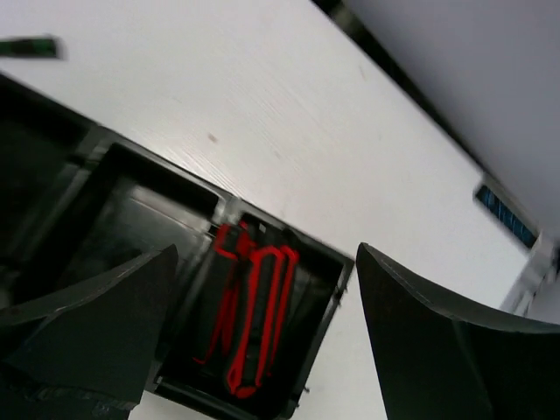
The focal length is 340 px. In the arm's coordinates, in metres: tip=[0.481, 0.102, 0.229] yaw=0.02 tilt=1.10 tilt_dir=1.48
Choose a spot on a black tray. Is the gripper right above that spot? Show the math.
Black tray: at (106, 203)
Where the gripper would land: (238, 265)
Gap right in the picture ~ -0.122 m
Gap up in the picture ~ 0.062 m
Picture right, in the arm's axes = (cos(yaw), sin(yaw)) = (cos(0.02), sin(0.02)) = (1.000, 0.020)
Picture up, in the arm's axes = (-sin(yaw), cos(yaw)) = (-0.020, 1.000)
Move = gap right * picture right + gap up * picture up = -0.122 * (1.000, 0.020) + 0.062 * (-0.020, 1.000) = (-0.123, 0.060) m
Goal = tip + move = (0.481, 0.102) + (-0.123, 0.060) = (0.358, 0.162) m
Distance to move = sqrt((-0.123)**2 + 0.060**2) = 0.137 m
Lined up (within 0.02 m)? 0.137 >= 0.02, so no
